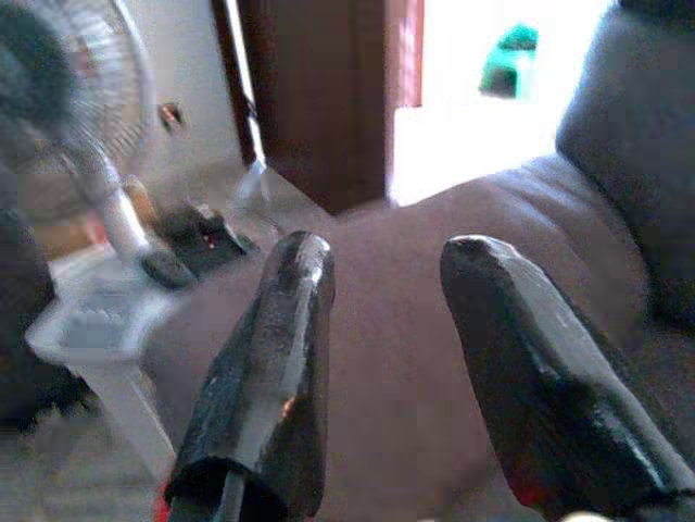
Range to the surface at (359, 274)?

Approximately 40.2 centimetres

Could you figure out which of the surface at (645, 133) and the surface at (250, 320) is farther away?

The surface at (645, 133)

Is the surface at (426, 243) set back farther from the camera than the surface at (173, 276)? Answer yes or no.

No

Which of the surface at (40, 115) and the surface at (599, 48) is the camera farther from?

The surface at (599, 48)

